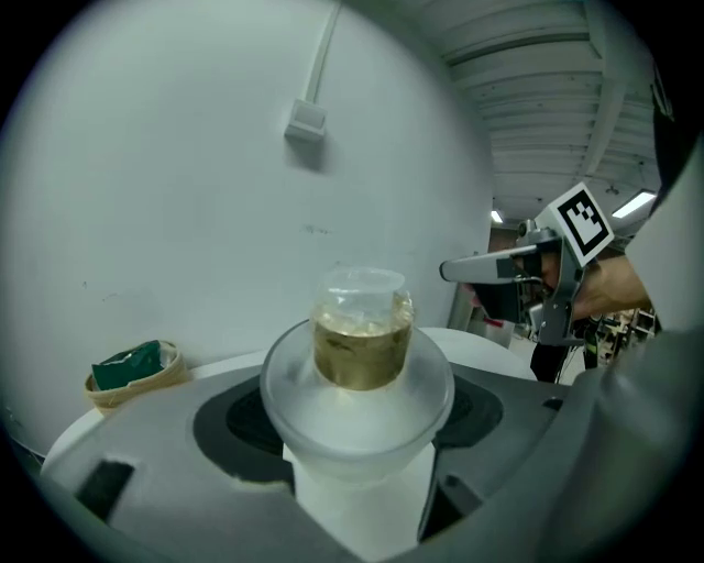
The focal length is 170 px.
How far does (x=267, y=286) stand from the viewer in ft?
1.23

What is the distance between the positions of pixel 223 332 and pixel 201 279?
0.14m

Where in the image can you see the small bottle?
(362, 329)

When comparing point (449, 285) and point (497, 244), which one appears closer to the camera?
point (449, 285)

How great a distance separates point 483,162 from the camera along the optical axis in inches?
42.24

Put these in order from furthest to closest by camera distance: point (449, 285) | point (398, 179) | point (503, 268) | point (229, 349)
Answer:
point (449, 285) → point (398, 179) → point (229, 349) → point (503, 268)

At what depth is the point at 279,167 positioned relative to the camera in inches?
12.66

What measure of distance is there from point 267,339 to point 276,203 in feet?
1.12

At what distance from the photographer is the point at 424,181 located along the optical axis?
626mm

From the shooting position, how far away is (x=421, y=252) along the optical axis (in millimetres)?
716

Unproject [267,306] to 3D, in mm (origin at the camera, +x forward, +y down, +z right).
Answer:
(384, 63, -210)

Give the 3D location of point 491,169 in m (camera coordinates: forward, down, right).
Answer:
(1.252, -1.177, 1.462)

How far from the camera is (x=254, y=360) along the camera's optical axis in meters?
0.36

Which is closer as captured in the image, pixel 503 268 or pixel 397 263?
pixel 503 268

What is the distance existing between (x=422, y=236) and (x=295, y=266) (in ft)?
1.86

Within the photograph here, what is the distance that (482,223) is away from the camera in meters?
1.22

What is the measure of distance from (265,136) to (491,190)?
2.04 meters

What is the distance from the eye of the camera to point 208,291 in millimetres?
295
